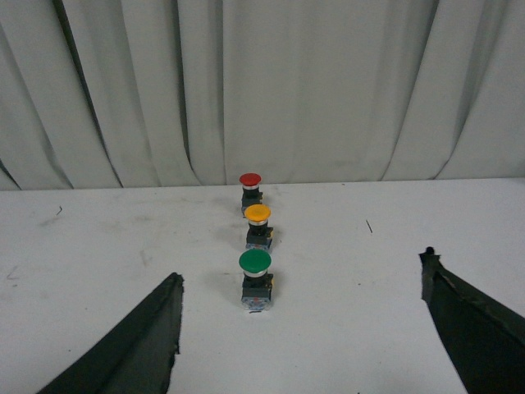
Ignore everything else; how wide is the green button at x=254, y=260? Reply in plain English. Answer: Approximately 0.038 m.
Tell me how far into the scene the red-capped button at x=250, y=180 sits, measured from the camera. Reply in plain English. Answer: Its depth is about 0.570 m.
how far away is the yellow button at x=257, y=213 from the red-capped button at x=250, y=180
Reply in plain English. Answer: Roughly 0.105 m.
